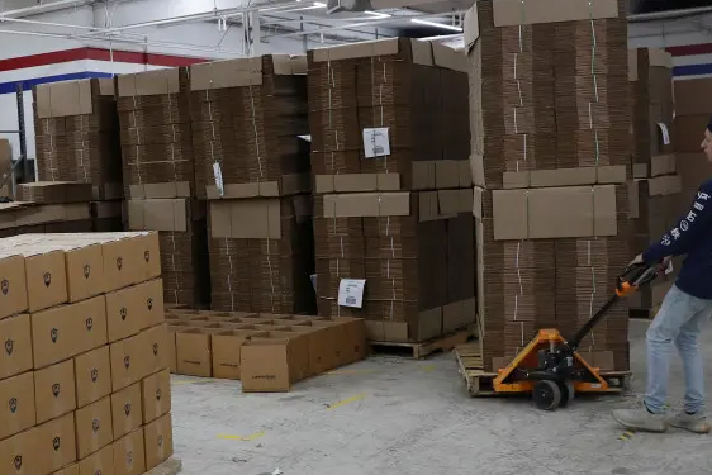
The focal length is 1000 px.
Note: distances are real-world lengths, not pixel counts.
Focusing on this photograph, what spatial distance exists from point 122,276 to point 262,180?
15.0 feet

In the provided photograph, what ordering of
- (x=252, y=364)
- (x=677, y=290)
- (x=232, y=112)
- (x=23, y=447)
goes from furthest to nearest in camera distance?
(x=232, y=112) > (x=252, y=364) > (x=677, y=290) > (x=23, y=447)

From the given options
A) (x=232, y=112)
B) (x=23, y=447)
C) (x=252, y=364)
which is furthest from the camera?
(x=232, y=112)

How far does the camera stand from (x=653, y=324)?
603cm

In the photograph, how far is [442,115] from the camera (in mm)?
8966

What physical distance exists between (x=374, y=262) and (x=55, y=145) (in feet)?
11.9

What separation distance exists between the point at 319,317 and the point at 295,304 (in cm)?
40

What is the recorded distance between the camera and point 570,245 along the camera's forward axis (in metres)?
6.84

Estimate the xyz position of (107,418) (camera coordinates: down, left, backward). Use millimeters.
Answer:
(752, 1029, -4016)

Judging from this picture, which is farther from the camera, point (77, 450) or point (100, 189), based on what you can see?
point (100, 189)

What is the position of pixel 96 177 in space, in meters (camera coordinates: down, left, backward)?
(-0.59, 2.54, -9.56)

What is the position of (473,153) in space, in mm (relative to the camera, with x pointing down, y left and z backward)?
(-599, -823, -7389)

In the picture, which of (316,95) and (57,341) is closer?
(57,341)

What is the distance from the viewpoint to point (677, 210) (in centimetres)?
1119

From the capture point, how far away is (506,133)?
6.84 metres

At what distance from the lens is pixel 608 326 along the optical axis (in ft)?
22.8

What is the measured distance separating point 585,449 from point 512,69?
2513 mm

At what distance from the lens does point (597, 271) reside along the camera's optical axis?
269 inches

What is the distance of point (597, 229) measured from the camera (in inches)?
267

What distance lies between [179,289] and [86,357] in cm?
554

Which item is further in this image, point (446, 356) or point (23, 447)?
point (446, 356)

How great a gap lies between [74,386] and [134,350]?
0.52m

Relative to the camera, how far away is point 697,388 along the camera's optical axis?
613 cm
